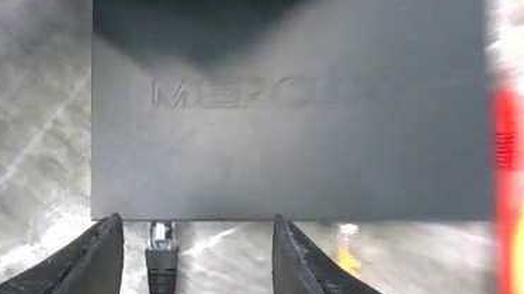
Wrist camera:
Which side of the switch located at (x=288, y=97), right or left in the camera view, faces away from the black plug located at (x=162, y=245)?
right
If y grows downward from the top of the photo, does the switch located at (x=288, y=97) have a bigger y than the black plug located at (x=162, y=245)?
no
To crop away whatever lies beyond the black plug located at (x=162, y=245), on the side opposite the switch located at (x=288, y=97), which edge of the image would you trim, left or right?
left
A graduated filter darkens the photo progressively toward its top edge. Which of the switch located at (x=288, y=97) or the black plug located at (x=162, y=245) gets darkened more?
the switch
